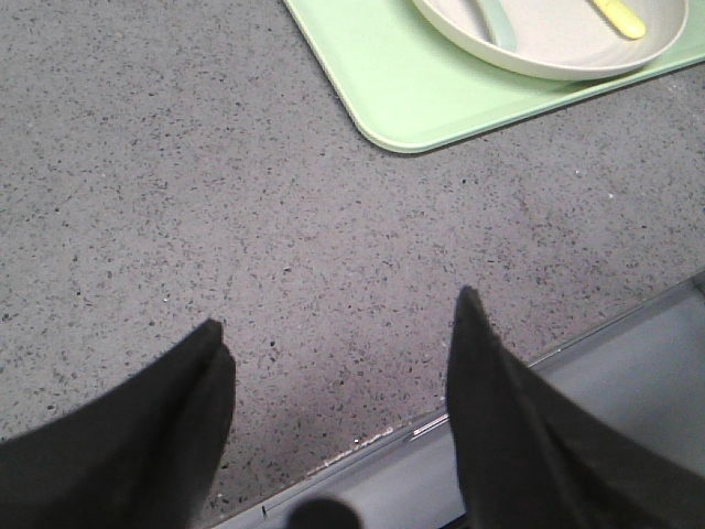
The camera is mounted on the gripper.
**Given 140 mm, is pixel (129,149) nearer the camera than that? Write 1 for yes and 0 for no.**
0

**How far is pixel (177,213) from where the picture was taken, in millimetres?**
Close to 303 mm.

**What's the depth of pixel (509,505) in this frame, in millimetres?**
I'd say 87 mm.

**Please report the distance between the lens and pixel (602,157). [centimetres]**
About 36 cm.

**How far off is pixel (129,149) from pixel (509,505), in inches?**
Straight line: 12 in.

